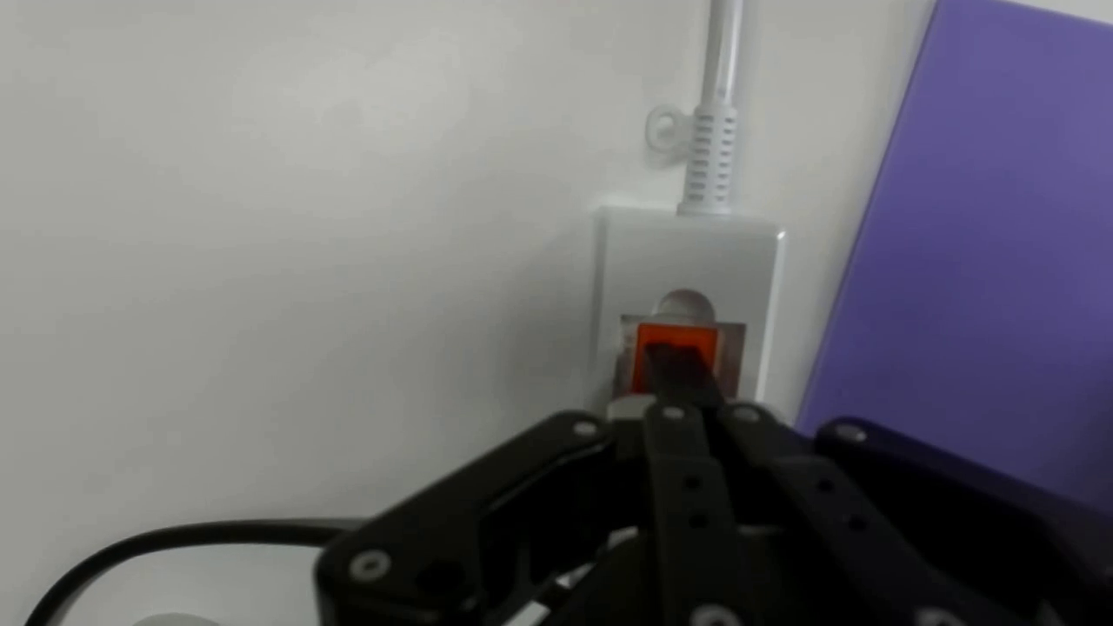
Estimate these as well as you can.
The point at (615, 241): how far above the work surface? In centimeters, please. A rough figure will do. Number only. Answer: 4
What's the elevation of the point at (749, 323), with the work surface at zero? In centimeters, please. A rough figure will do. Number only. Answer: 4
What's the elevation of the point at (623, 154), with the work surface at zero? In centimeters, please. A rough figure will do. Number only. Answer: 0
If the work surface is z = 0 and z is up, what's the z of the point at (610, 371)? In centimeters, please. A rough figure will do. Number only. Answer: 4
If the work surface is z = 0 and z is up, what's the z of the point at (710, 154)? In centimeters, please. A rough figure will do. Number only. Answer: 2
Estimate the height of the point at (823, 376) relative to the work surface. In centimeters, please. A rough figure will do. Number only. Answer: 0
